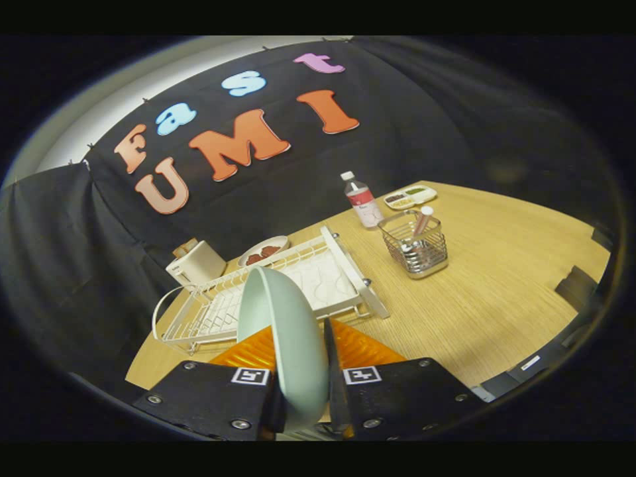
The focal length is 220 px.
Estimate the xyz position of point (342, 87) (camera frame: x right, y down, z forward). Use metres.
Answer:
(0.111, -0.664, 0.627)

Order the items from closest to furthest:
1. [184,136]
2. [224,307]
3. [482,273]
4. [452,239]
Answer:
[482,273]
[452,239]
[224,307]
[184,136]

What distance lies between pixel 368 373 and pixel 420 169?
893 millimetres

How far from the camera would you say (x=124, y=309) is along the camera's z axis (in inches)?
26.25

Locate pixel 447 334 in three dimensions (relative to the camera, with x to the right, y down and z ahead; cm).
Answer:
(15.6, 12.5, 19.8)

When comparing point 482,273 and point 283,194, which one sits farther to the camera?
point 283,194

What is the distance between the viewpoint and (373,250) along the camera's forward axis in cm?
45.9

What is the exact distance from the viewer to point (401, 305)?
280mm

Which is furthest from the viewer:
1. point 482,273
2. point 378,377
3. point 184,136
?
point 184,136

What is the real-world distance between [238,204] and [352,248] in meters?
0.525

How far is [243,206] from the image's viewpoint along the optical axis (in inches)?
31.96

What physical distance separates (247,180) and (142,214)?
0.577 m

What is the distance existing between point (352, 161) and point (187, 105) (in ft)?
2.471

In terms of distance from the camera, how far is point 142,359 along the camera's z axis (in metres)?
0.366

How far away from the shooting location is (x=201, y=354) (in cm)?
32.7

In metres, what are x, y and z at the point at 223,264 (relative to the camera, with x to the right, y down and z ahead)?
(-0.365, 0.115, 0.779)

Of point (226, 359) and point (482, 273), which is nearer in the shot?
point (226, 359)

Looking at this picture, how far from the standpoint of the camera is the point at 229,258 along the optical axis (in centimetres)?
90.0

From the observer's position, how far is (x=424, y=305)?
0.849ft

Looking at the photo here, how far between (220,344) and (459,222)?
22.30 inches

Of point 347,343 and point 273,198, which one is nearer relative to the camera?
point 347,343

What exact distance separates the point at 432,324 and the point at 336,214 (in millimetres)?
660

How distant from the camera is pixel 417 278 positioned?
1.033 feet
